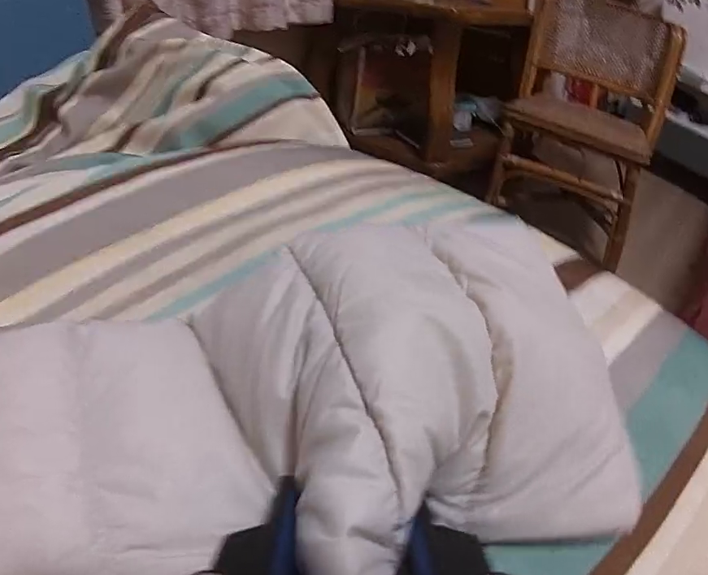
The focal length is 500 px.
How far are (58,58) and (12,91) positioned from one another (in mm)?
101

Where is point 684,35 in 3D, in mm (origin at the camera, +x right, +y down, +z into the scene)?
(873, -725, 1004)

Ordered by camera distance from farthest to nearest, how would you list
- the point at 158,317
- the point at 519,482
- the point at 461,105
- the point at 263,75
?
the point at 461,105
the point at 263,75
the point at 158,317
the point at 519,482

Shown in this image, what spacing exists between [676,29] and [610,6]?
20.6 cm

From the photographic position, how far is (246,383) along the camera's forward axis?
14.1 centimetres

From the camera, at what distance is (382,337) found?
0.120 meters

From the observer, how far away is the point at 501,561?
0.396ft

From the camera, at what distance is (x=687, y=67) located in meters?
1.624

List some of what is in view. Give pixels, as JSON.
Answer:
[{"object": "wooden chair", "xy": [591, 105]}]

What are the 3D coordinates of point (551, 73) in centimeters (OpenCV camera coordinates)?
(57.7, -65.6, 131.4)

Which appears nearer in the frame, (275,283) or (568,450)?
(568,450)

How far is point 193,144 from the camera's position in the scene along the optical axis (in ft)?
1.689

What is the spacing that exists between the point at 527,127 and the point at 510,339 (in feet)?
3.774

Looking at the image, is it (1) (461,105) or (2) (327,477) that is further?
(1) (461,105)

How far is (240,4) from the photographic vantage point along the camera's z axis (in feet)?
3.343

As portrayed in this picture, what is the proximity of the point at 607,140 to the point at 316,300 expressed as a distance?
1158mm

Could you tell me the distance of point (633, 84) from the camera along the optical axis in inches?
45.83

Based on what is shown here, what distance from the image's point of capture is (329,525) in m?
0.089
